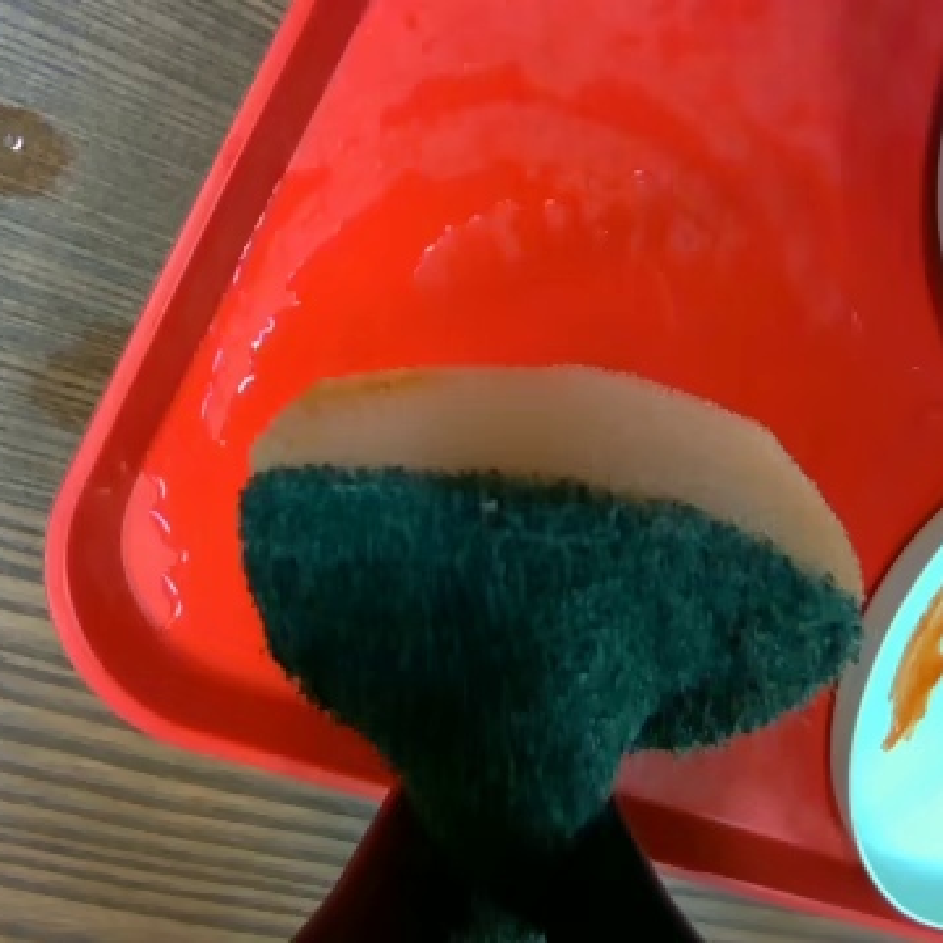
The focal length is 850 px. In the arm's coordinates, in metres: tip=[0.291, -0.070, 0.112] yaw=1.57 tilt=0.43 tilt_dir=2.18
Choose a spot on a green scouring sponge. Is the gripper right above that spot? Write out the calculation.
Green scouring sponge: pixel (538, 627)
Spot straight below the gripper: (325, 507)
Offset right in the image ≈ -0.005 m, after correcting for the viewing angle (in raw pixels, the point is right of the landing spot)
Offset up in the image ≈ 0.026 m, after correcting for the viewing angle (in raw pixels, the point is below the landing spot)
Image right, in the arm's axes = (cos(yaw), sin(yaw)) = (cos(1.57), sin(1.57)) = (0.001, 1.000)
Image up, in the arm's axes = (-sin(yaw), cos(yaw)) = (-1.000, 0.001)
Move = offset right × image right + offset up × image up = -0.005 × (0.001, 1.000) + 0.026 × (-1.000, 0.001) = (-0.026, -0.005) m
Target = tip + move = (0.291, -0.070) + (-0.026, -0.005) = (0.265, -0.075) m
Distance to move = √((-0.026)² + (-0.005)²) = 0.026 m
Lined up (within 0.02 m)? 0.026 ≥ 0.02, so no
